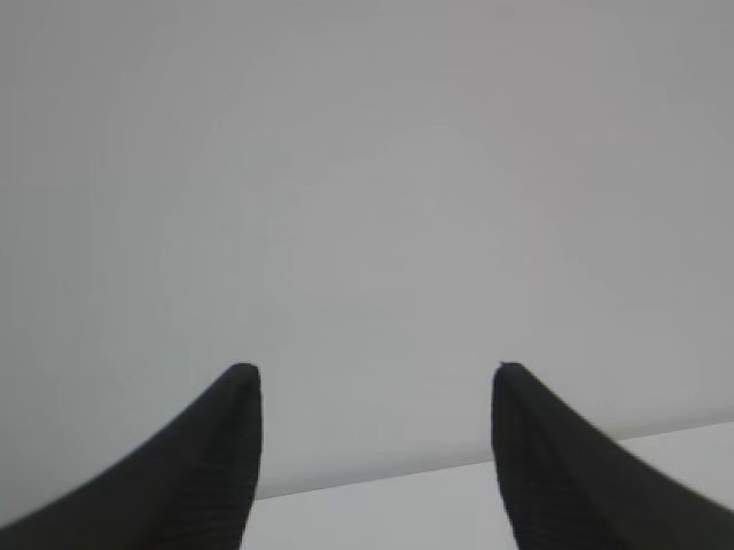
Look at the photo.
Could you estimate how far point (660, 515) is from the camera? approx. 68 millimetres
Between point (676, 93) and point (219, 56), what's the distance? approx. 409 millimetres
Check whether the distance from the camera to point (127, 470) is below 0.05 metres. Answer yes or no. no
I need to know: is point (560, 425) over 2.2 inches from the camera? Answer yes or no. yes
